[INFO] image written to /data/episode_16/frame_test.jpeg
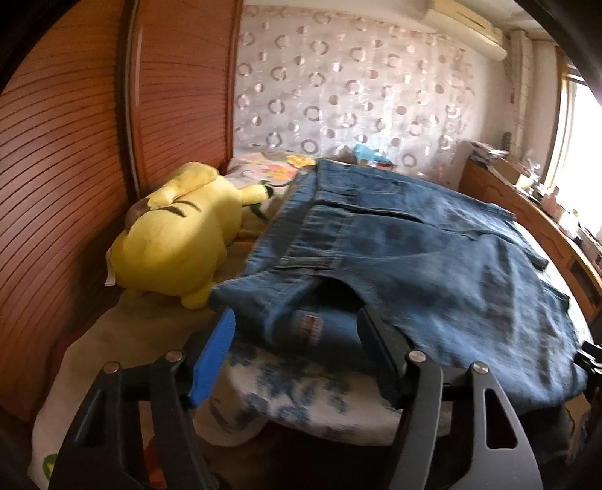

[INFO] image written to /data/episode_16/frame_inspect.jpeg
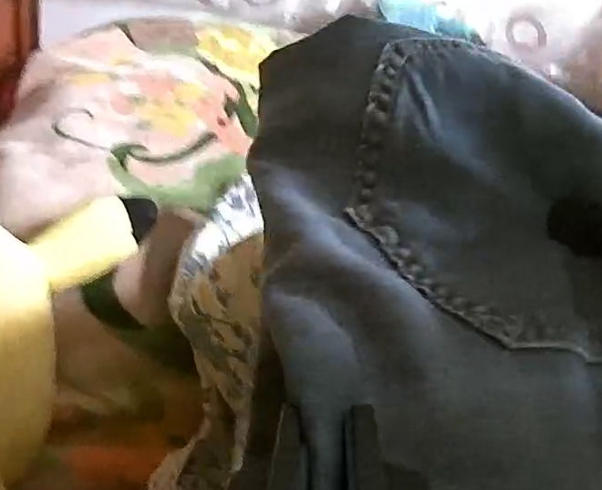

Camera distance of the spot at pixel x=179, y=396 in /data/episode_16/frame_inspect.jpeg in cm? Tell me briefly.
Approximately 43.0 centimetres.
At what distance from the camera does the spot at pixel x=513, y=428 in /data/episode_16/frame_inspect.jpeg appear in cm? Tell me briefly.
Approximately 13.2 centimetres.
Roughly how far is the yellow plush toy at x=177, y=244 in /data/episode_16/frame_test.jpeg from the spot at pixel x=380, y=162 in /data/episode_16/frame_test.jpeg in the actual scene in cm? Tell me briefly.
The distance is about 183.5 centimetres.
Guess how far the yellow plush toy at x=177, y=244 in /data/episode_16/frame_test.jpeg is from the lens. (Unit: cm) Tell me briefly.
Approximately 35.0 centimetres.
